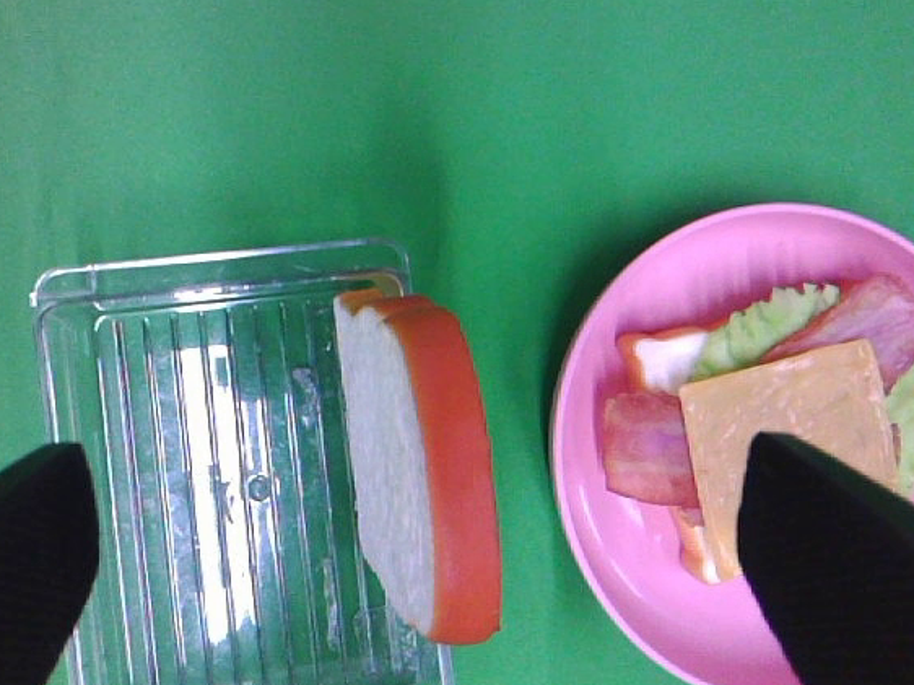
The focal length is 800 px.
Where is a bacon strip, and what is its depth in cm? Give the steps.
Location: (646, 461)
Opposite edges: (634, 392), (654, 503)
Size in pixels = √((654 - 634)² + (503 - 392)²) = 113 px
Real size ≈ 4.6 cm
Depth = focal length × real size / size in pixels = 800 × 4.6 / 113 = 32.6 cm
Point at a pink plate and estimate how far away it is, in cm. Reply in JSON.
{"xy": [705, 632], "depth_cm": 34.8}
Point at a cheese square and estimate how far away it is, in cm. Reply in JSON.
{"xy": [820, 396], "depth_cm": 33.5}
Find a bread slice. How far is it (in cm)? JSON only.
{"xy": [418, 441], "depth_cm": 21.3}
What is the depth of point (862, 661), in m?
0.093
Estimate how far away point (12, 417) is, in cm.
32.6
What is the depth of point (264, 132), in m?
0.342
